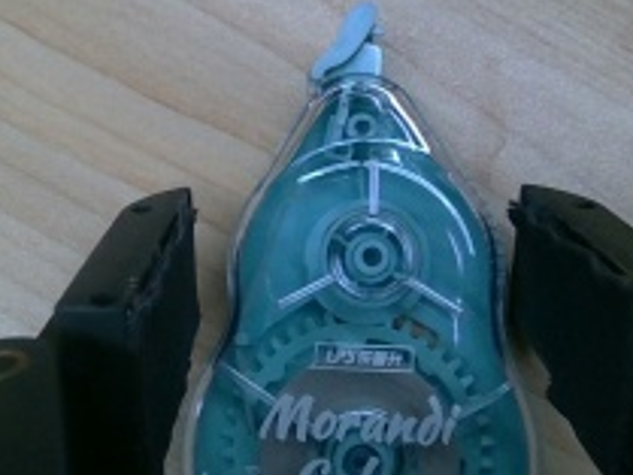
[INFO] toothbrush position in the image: no toothbrush in this image
[INFO] the teal correction tape near (361,337) or the surface at (543,113) farther away: the surface at (543,113)
